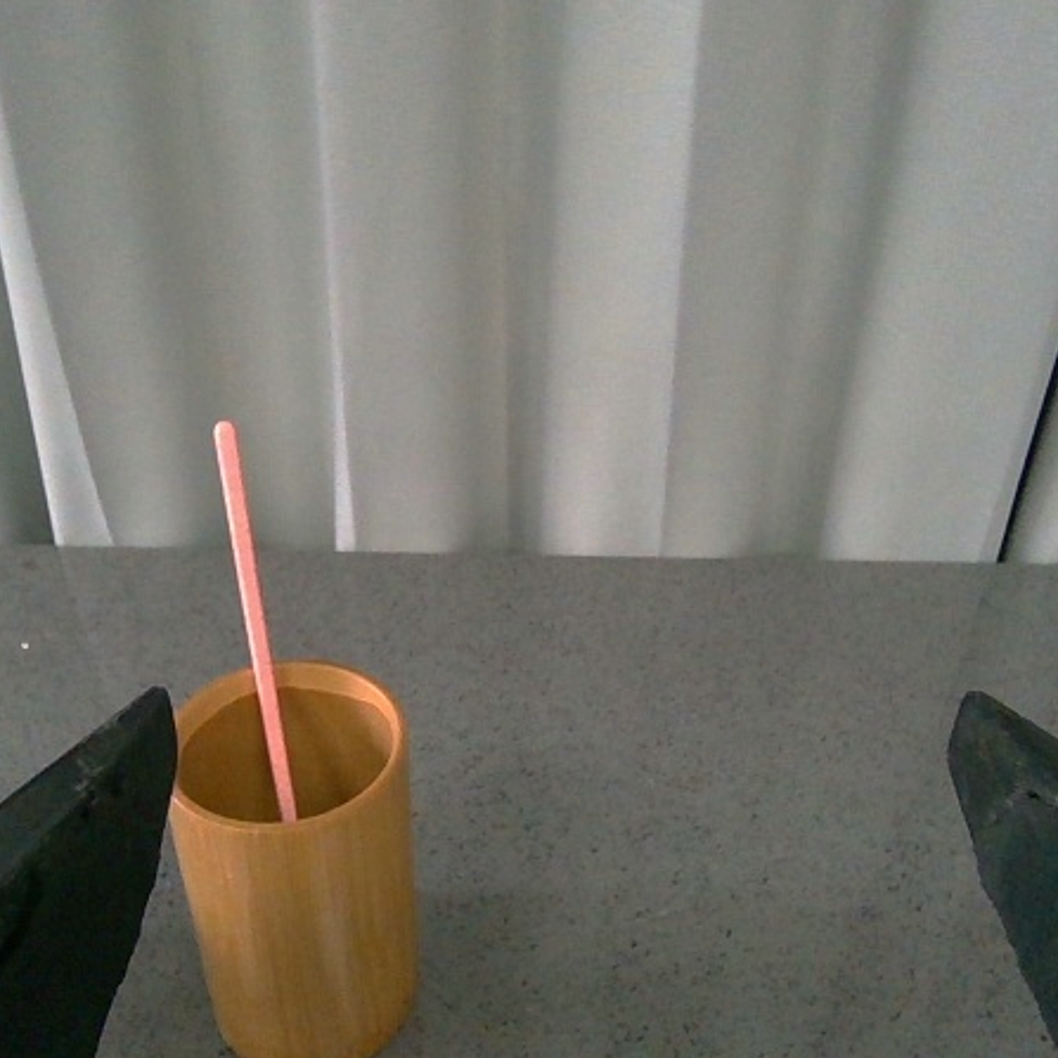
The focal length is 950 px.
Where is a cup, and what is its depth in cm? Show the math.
Position in the image: (301, 905)
Edges: (180, 868), (410, 857)
Size in the image = √((410 - 180)² + (868 - 857)²) = 230 px
True size ≈ 7.4 cm
Depth = focal length · true size / size in the image = 950 · 7.4 / 230 = 30.6 cm
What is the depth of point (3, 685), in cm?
53.8
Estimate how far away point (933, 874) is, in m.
0.41
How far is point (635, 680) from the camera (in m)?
0.53
